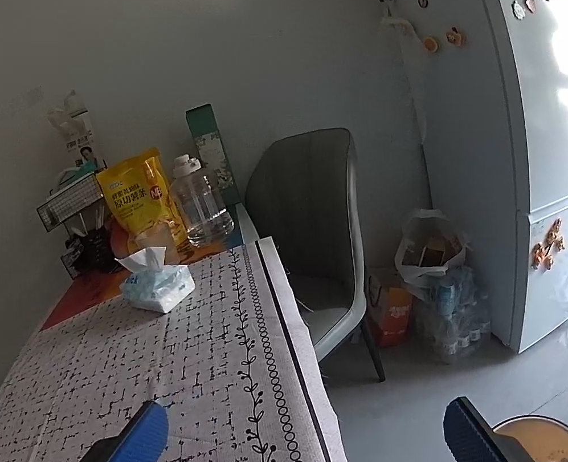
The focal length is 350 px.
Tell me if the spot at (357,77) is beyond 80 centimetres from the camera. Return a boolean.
true
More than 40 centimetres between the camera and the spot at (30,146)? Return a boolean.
true
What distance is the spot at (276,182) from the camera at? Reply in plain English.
I'd say 118.1 centimetres.
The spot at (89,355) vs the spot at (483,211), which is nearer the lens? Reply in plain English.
The spot at (89,355), by the look of it.
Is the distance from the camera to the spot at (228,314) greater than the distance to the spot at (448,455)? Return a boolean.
false
